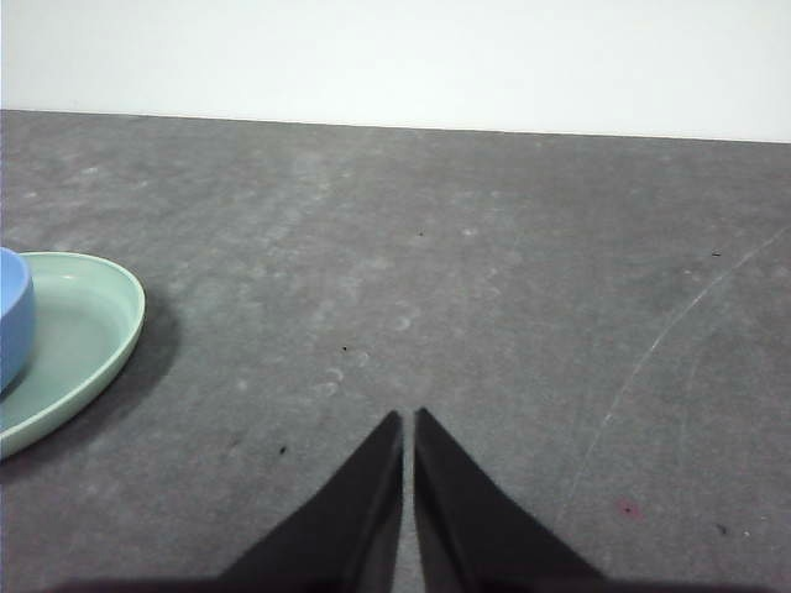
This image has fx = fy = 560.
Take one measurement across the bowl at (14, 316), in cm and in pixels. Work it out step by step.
Real size: about 6.8 cm
Edge pixels: (17, 253), (17, 377)
Size in pixels = 377 - 253 = 124 px
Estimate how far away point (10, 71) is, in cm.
73.6
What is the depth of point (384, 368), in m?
0.32
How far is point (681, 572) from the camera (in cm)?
21.7
